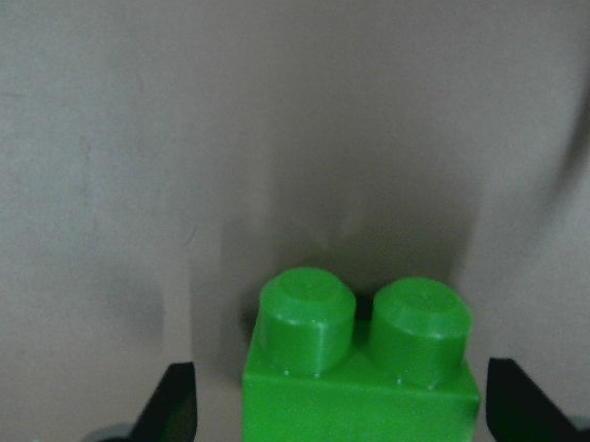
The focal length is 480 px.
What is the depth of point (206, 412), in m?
0.17
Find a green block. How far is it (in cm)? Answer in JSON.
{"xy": [334, 379], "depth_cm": 12.5}
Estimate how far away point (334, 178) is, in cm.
13.8
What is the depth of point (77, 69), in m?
0.13
